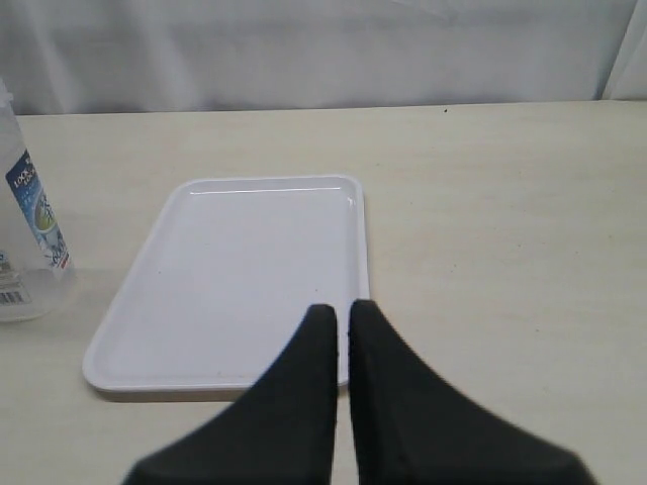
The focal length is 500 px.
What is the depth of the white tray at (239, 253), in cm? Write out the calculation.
Actual span: about 19.5 cm
Edges: (121, 288), (367, 280)
Span in the image = sqrt((367 - 121)^2 + (288 - 280)^2) = 246 px
Distance = focal length * actual span / span in the image = 500 * 19.5 / 246 = 39.6 cm
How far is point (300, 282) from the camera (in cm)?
40.1
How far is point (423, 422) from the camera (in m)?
0.065
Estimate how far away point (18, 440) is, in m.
0.300
